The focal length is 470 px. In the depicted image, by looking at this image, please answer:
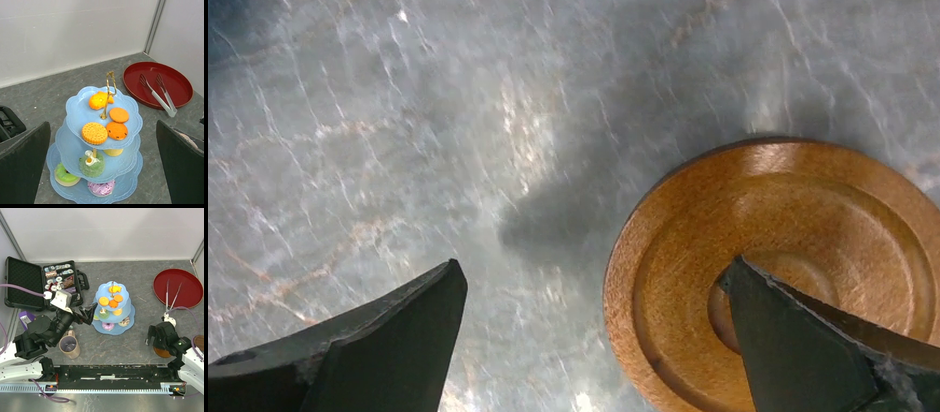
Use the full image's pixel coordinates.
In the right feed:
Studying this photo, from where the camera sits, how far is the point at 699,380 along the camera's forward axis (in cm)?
15.7

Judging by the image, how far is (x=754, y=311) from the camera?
123 mm

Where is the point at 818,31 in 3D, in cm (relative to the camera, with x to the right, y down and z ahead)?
(6.9, -4.9, 12.8)

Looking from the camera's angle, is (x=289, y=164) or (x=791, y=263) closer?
(x=791, y=263)

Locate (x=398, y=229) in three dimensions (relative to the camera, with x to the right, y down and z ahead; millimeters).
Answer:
(-67, 9, 181)

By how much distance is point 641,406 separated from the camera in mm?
178

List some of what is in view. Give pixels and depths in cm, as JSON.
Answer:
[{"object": "coaster", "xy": [814, 229], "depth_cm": 13.6}]

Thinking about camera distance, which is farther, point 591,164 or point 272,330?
point 272,330

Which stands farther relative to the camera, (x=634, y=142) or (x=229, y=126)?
(x=229, y=126)

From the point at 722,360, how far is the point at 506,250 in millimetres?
85

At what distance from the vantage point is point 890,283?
5.28 inches

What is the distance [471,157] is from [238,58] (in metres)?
0.095

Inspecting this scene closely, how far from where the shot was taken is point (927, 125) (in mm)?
127

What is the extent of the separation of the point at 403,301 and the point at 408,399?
2.3 centimetres

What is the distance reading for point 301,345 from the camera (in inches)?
3.33

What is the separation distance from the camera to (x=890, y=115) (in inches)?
5.09

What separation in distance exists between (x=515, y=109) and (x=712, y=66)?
64 mm

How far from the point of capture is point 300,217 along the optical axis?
7.54 inches
